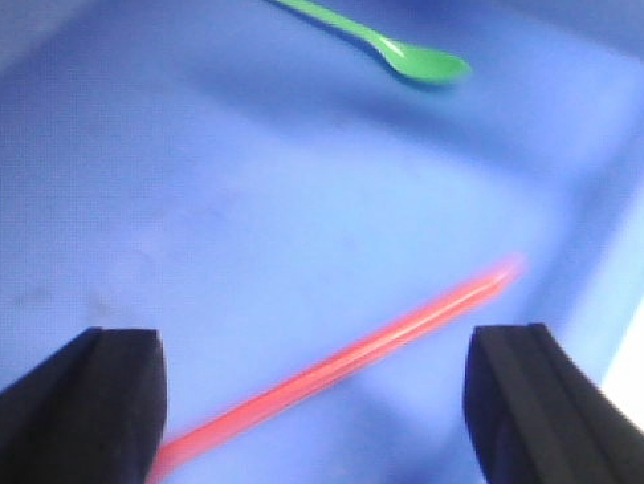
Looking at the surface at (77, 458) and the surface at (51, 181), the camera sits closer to the surface at (77, 458).
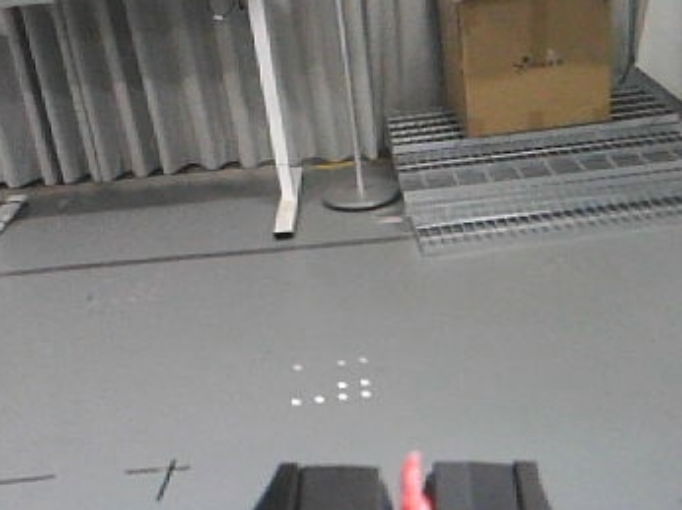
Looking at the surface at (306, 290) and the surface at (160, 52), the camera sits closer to the surface at (306, 290).
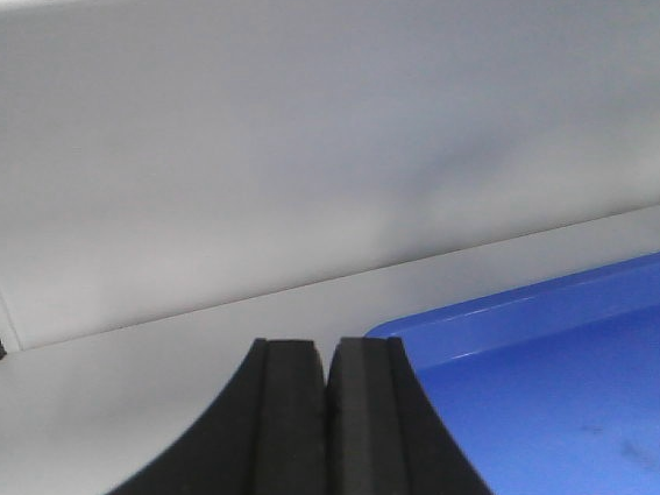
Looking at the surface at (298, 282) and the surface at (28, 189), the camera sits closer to the surface at (28, 189).
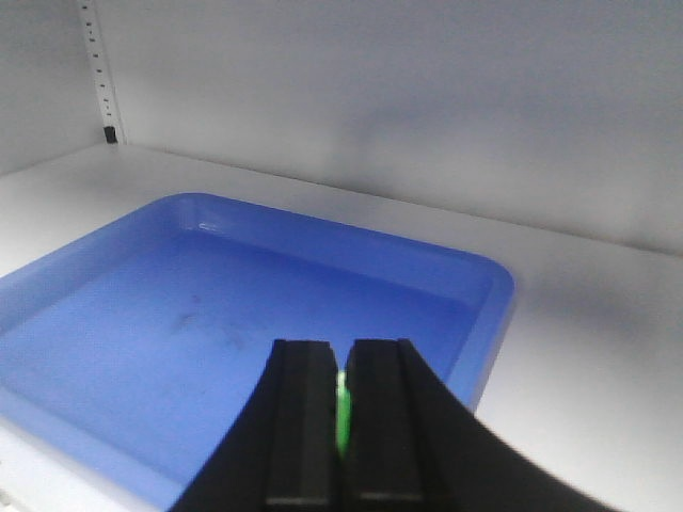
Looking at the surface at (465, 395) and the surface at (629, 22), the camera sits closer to the surface at (465, 395).
